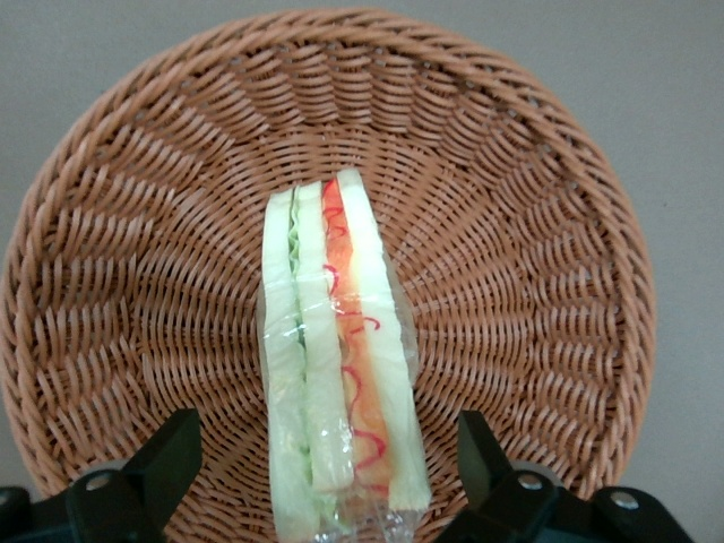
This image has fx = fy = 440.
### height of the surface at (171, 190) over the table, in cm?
1.8 centimetres

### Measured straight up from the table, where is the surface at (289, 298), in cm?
8.6 centimetres

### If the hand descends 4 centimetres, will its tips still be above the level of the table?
Yes

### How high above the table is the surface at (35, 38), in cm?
0.0 centimetres

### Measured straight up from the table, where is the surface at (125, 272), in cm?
1.6 centimetres

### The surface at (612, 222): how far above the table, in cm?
5.8 centimetres

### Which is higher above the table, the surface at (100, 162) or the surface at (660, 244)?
The surface at (100, 162)

